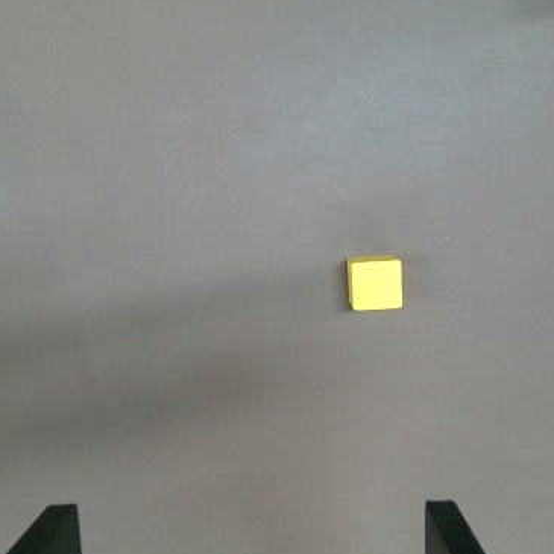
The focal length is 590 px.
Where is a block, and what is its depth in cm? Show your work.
Pixel: (374, 283)
Edge pixels: (346, 283), (402, 283)
Size in pixels = 402 - 346 = 56 px
Real size ≈ 5.6 cm
Distance = focal length · real size / size in pixels = 590 · 5.6 / 56 = 59.0 cm
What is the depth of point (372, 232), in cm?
62.4
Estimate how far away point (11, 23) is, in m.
0.587
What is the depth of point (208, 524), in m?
0.693
